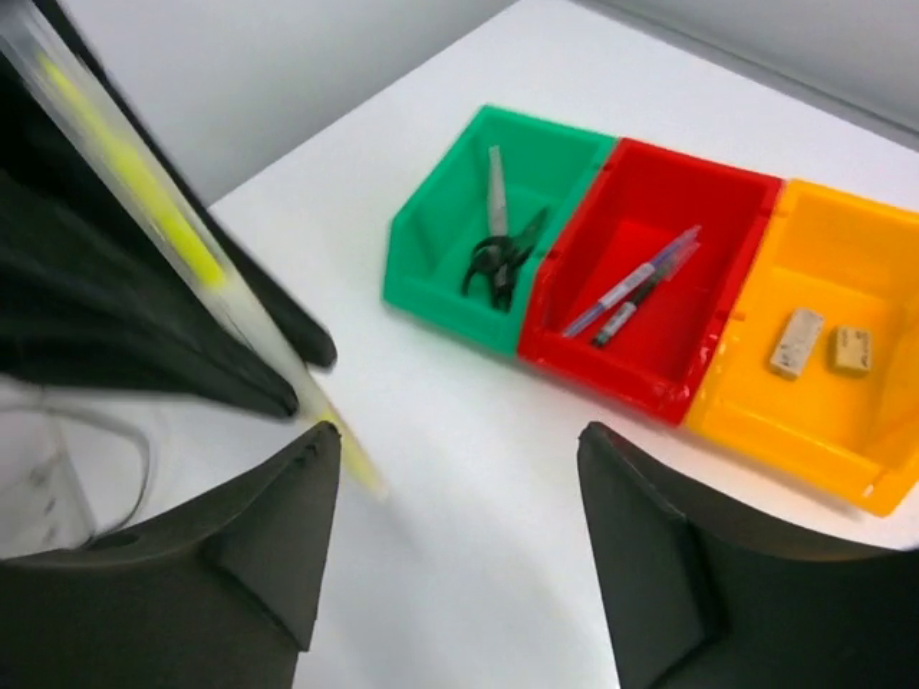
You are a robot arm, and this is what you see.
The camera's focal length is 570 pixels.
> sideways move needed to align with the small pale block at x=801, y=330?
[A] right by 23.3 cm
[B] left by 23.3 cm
A
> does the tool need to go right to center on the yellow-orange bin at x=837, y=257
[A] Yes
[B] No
A
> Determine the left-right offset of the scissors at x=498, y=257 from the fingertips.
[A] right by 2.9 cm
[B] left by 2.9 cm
A
